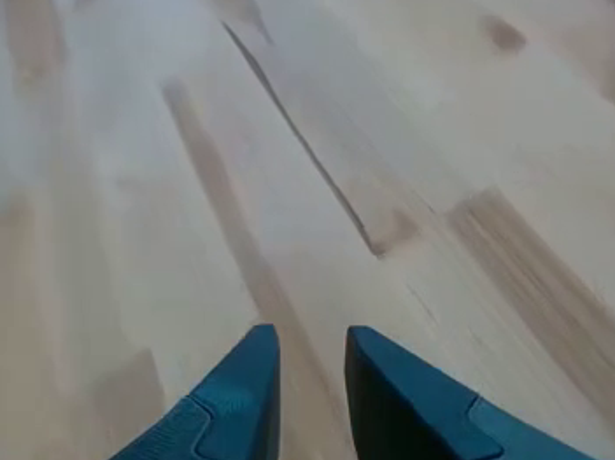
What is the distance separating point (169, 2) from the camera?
1.071 feet

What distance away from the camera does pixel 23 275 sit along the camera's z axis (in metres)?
0.258

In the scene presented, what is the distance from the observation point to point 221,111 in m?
0.259

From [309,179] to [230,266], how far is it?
0.044 meters

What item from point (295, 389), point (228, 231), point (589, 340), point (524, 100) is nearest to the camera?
point (589, 340)

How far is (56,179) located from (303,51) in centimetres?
13.9

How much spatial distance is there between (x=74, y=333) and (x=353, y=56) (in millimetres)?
161

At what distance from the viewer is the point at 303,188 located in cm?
21.7

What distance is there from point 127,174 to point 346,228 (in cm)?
11.9

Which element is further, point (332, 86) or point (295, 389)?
point (332, 86)

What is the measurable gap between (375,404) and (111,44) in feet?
0.996

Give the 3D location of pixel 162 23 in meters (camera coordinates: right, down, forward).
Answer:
(-0.081, -0.114, 0.318)

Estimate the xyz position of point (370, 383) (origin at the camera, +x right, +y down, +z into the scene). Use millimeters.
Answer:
(10, 24, 90)

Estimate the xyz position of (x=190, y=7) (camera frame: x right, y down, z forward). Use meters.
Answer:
(-0.064, -0.121, 0.314)

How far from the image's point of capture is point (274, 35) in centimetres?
27.2

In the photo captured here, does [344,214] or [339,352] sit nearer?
[339,352]

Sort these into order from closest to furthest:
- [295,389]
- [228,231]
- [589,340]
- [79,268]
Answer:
[589,340] < [295,389] < [228,231] < [79,268]

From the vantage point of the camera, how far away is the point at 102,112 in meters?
0.298

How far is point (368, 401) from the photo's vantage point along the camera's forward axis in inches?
3.55

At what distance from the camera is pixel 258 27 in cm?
28.0

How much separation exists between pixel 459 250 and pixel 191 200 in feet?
0.371

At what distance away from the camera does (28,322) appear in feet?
0.787
